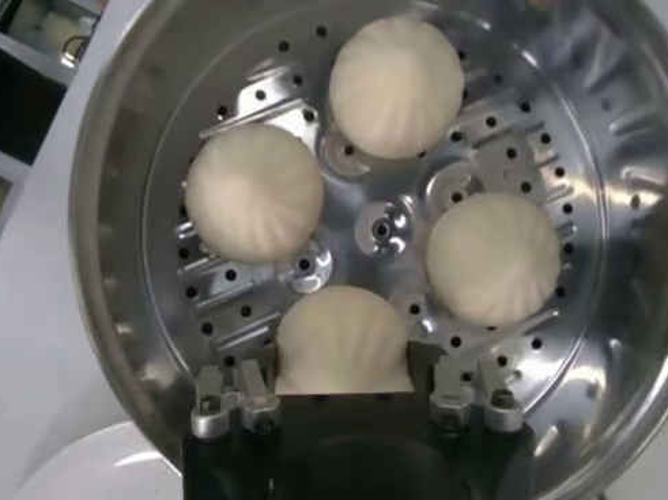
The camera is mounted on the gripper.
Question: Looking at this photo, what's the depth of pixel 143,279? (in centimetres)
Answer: 24.8 cm.

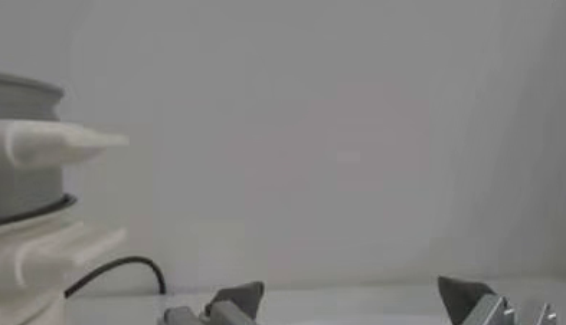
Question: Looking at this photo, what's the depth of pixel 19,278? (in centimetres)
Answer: 24.0 cm.

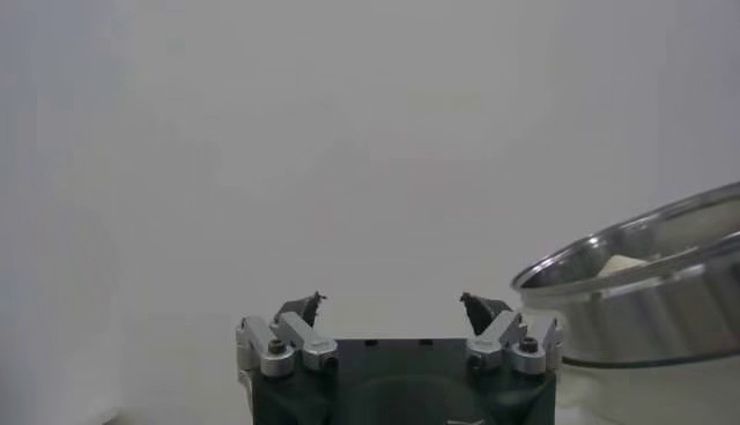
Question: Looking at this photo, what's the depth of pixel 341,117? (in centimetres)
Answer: 62.2 cm.

